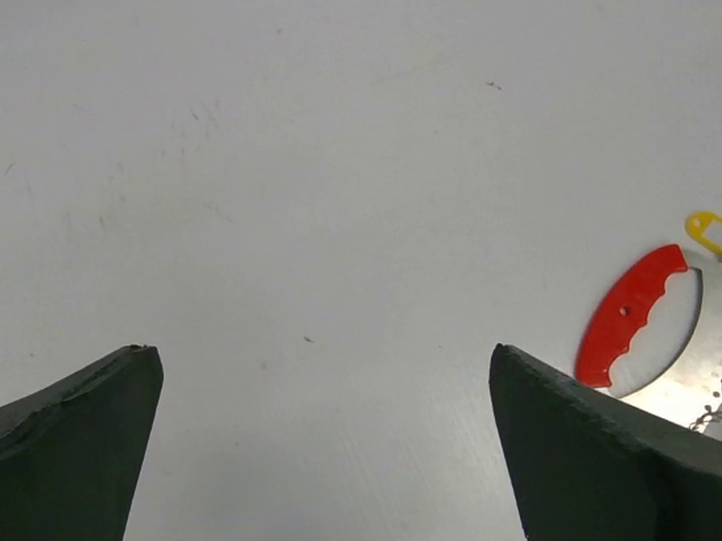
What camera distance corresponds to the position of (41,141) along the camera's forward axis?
46.8cm

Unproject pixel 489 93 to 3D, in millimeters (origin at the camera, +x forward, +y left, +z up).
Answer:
(435, -94, 131)

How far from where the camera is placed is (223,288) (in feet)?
1.36

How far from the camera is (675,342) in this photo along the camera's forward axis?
37.3cm

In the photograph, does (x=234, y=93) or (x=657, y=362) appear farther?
(x=234, y=93)

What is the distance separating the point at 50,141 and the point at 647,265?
0.47 meters

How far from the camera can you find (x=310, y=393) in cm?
38.8

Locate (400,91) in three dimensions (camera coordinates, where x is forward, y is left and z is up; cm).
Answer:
(44.3, -3.0, 13.6)

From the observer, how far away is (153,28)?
19.19 inches

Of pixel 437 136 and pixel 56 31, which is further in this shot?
pixel 56 31

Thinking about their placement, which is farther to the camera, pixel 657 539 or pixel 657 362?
pixel 657 362

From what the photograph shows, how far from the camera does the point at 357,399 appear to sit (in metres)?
0.38

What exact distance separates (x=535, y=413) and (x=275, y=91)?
0.39 m

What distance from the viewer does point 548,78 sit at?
1.420 ft

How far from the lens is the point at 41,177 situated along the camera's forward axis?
0.46 m

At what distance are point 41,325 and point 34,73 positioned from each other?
23.0cm

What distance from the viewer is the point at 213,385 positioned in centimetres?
39.6

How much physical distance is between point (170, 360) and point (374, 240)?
0.17 m

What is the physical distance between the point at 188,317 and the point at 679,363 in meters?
0.33

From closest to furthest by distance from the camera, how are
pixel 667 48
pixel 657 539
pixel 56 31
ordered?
pixel 657 539
pixel 667 48
pixel 56 31

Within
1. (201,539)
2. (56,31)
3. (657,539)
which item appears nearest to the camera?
(657,539)

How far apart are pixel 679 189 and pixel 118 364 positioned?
393 mm

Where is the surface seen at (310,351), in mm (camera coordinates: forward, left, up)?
(395, 35, -56)
